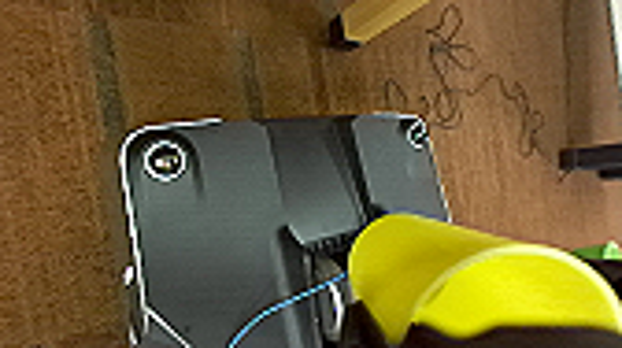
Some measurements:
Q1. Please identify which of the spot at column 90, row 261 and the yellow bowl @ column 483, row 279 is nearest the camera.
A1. the yellow bowl @ column 483, row 279

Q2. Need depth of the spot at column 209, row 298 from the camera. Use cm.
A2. 47.1 centimetres

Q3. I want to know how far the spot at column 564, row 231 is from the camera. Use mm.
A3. 1778 millimetres

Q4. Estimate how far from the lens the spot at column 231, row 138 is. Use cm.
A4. 54.0 centimetres

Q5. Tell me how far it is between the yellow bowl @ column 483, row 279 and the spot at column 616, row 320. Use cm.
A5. 4.6 centimetres

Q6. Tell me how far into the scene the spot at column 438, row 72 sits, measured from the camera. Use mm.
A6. 1292 millimetres

